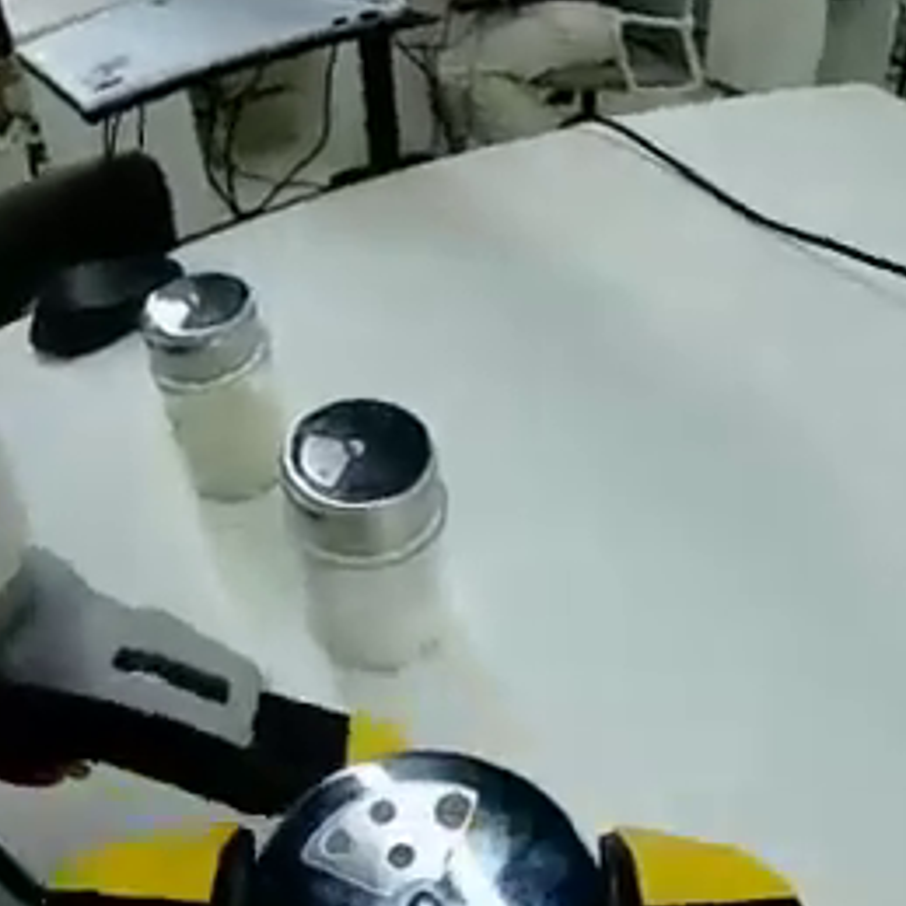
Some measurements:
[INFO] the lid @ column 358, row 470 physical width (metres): 0.042
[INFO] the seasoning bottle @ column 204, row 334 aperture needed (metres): 0.042
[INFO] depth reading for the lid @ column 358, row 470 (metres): 0.201
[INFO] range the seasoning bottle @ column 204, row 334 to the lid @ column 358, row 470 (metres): 0.093
